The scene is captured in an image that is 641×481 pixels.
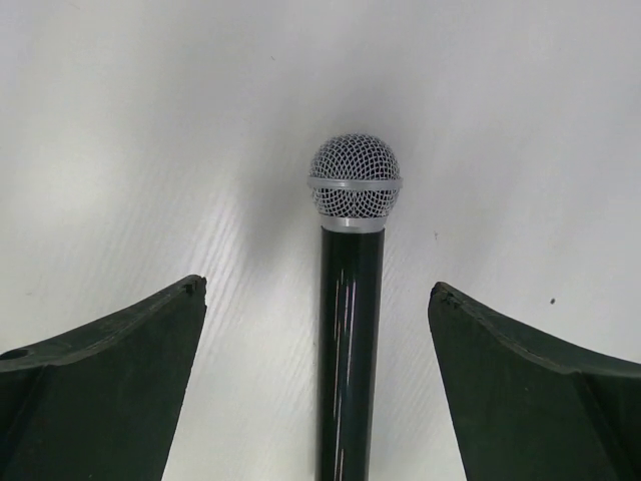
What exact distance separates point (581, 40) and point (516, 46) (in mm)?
40

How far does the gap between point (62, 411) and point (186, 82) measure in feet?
0.661

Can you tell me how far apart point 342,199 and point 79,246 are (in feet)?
0.547

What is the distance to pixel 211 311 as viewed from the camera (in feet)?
0.824

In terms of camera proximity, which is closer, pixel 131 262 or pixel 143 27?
pixel 143 27

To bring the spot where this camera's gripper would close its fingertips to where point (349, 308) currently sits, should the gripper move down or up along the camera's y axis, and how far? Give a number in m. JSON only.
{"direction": "down", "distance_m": 0.019}

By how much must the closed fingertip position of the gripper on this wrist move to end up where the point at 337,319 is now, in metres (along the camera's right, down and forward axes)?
(0.011, 0.026, 0.070)

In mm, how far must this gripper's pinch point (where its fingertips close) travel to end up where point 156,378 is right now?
63

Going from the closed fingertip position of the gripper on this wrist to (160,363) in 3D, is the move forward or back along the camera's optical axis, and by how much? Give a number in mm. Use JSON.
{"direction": "back", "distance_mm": 39}

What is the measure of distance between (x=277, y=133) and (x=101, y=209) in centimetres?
11.7

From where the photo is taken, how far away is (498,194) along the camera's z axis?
248mm

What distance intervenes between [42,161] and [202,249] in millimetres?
106

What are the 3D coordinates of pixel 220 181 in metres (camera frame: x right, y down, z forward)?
(-0.061, -0.035, 0.237)

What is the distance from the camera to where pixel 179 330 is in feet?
0.409

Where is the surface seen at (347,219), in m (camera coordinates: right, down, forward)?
(0.013, -0.010, 0.201)

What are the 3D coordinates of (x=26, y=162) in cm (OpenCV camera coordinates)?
(-17.5, -4.6, 22.9)

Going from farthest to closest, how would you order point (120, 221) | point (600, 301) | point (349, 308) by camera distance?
point (600, 301) > point (120, 221) > point (349, 308)

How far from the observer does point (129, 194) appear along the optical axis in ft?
0.774

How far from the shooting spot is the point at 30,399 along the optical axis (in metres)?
0.062

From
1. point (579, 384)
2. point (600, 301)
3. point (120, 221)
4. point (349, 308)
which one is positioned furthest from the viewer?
point (600, 301)

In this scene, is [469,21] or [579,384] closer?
[579,384]

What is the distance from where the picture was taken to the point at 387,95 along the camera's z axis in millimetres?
234

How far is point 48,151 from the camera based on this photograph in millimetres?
229

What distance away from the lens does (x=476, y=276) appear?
0.257 meters

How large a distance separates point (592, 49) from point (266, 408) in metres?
0.307

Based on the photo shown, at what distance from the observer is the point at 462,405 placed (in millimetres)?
113

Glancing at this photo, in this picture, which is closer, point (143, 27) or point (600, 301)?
point (143, 27)
